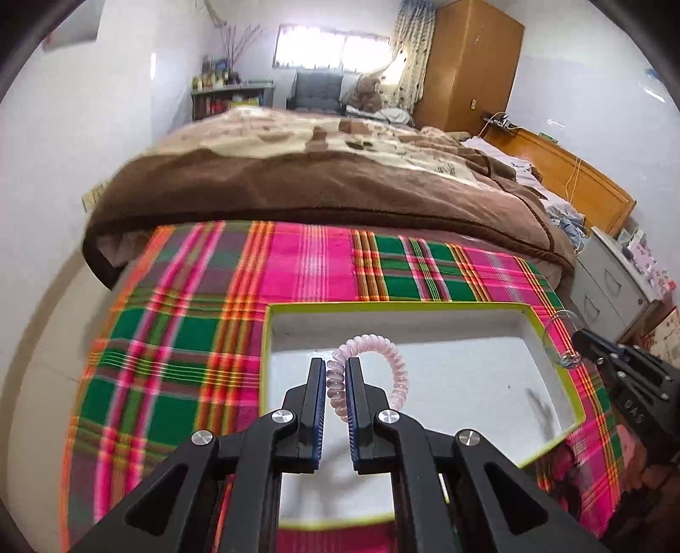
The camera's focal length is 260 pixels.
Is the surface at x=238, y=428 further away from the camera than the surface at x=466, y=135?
no
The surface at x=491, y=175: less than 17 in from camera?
no
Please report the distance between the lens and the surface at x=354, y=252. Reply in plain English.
Looks like 11.9 in.
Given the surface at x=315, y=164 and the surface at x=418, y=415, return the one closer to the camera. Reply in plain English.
The surface at x=418, y=415 is closer to the camera.
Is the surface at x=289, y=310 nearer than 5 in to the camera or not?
no
